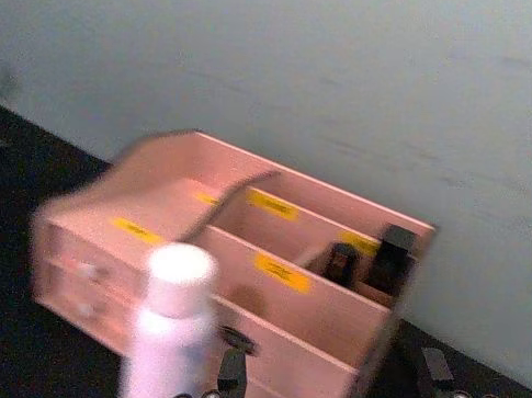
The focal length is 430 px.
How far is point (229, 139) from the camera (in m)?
0.558
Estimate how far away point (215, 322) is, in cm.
29.8
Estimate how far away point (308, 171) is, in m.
0.514
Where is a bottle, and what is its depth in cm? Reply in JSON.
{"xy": [163, 366], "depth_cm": 22.7}
